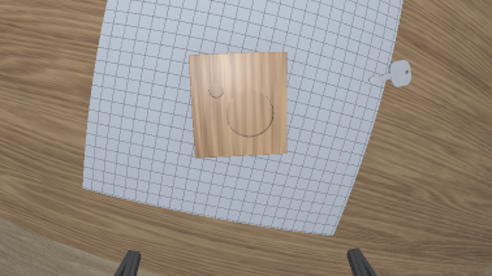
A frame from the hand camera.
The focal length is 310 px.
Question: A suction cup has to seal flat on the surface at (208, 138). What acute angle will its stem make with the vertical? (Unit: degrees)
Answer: 0

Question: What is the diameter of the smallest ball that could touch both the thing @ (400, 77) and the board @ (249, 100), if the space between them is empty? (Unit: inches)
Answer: 3

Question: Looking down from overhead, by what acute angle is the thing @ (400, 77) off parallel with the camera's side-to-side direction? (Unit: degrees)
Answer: 13

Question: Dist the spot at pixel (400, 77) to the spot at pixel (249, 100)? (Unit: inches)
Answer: 6

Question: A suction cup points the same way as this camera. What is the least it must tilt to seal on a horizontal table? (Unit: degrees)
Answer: 16

